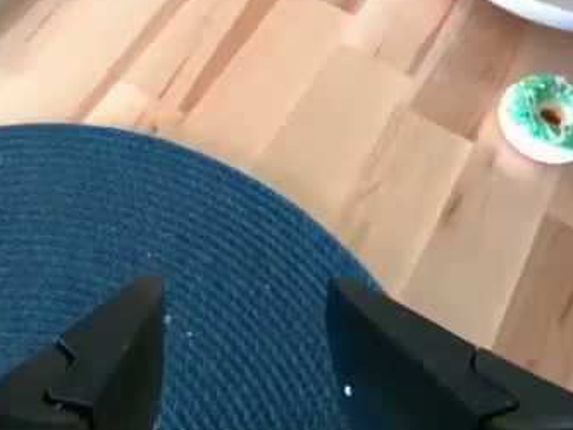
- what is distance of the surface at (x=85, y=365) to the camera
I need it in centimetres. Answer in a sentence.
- It's 6.5 centimetres away.
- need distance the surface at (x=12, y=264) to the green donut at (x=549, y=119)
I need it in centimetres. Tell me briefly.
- Around 27.6 centimetres.
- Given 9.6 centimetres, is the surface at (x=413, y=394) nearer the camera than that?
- Yes
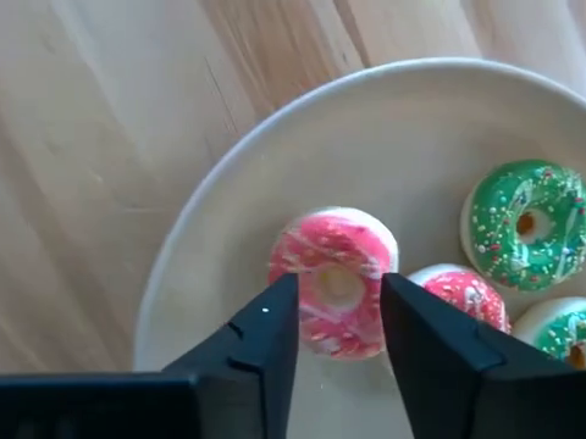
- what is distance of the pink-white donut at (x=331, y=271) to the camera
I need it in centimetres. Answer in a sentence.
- It's 12.7 centimetres away.
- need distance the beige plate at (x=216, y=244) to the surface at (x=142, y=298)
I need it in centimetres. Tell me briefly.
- Around 4.1 centimetres.
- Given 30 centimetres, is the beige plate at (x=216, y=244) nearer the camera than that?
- Yes
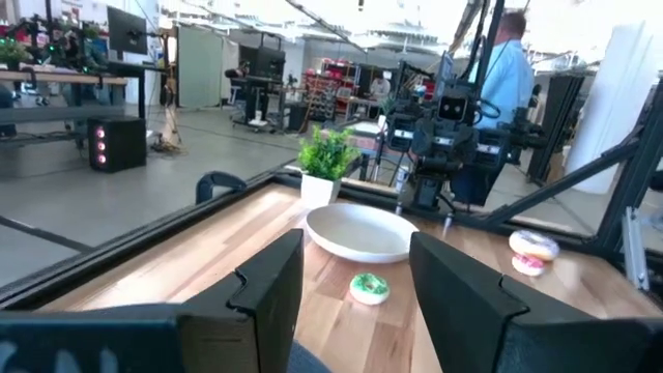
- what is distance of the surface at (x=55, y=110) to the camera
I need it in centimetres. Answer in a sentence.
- It's 303.8 centimetres away.
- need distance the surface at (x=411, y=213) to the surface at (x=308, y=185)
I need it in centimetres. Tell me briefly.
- Around 24.2 centimetres.
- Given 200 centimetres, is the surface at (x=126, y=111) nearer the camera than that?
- No
